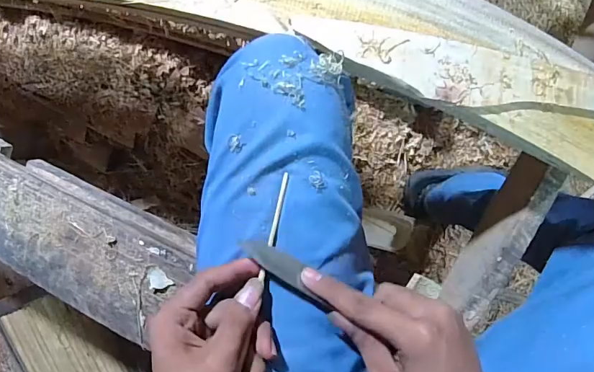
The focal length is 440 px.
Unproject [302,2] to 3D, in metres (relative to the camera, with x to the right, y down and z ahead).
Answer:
(0.006, -0.179, 0.404)

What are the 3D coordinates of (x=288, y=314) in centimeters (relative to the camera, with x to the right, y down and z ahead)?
(-0.6, 9.3, 31.3)

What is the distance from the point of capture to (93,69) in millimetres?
823

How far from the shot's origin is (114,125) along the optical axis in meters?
0.863

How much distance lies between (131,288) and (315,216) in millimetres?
268

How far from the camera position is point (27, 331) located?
779 mm

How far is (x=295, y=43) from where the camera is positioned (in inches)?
13.87

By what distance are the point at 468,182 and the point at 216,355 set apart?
67.4cm

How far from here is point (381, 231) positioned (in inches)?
34.09

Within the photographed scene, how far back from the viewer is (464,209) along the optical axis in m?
0.748

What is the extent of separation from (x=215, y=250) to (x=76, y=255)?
0.825ft

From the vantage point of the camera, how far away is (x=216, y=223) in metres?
0.337

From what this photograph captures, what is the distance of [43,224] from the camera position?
485mm

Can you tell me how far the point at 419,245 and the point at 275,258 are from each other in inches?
24.52

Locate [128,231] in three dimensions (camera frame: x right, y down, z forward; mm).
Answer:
(-190, 46, 475)

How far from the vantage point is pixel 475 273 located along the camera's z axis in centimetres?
51.2
